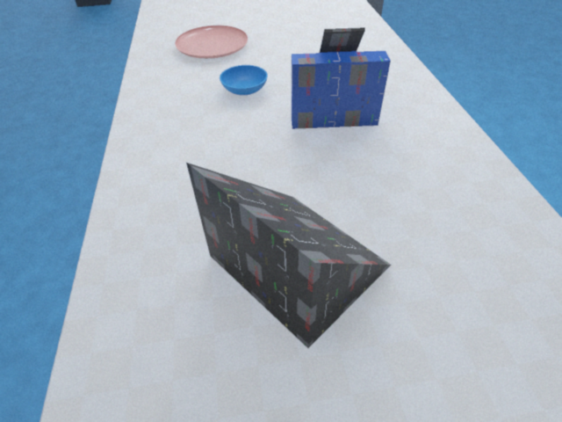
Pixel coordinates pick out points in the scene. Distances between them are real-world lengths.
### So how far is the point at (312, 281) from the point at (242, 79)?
approx. 19.6 in

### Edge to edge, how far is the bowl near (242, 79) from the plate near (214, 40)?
approx. 3.0 in

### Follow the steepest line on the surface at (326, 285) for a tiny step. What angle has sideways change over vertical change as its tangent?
approx. 0 degrees

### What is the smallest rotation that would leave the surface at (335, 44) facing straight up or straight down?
approx. 52 degrees

